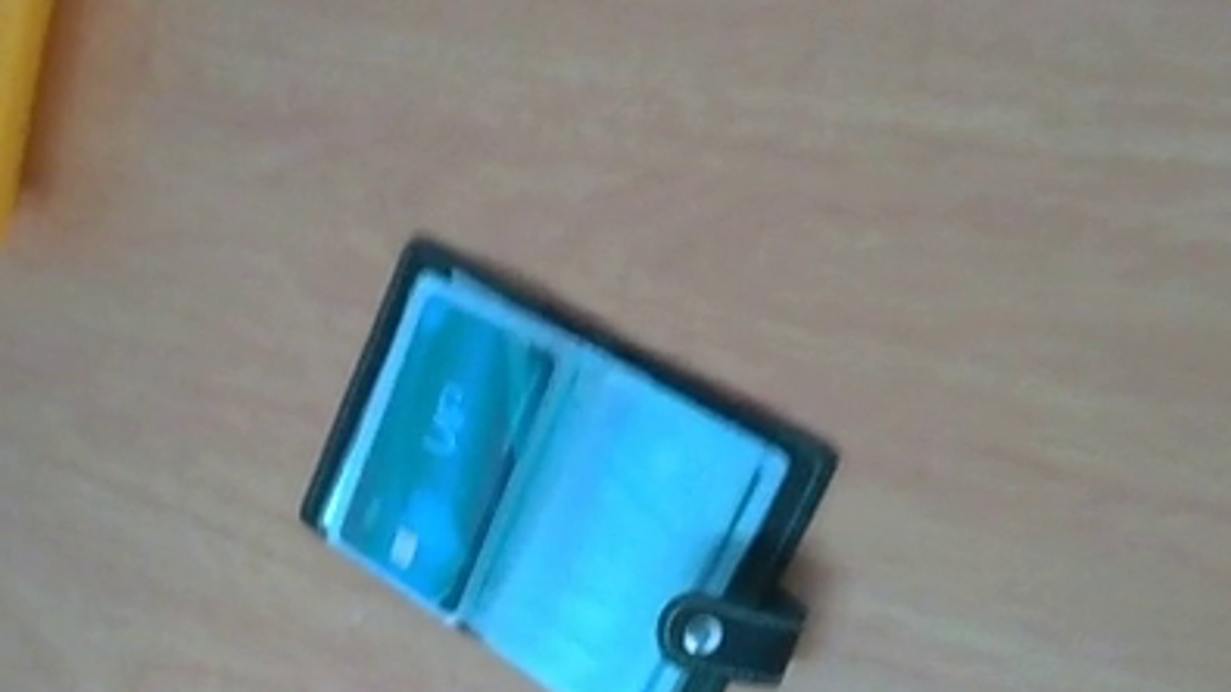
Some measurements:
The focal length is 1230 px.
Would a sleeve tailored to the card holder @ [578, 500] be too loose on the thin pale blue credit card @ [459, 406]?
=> Yes
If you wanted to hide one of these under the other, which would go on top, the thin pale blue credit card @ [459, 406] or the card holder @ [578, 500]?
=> The card holder
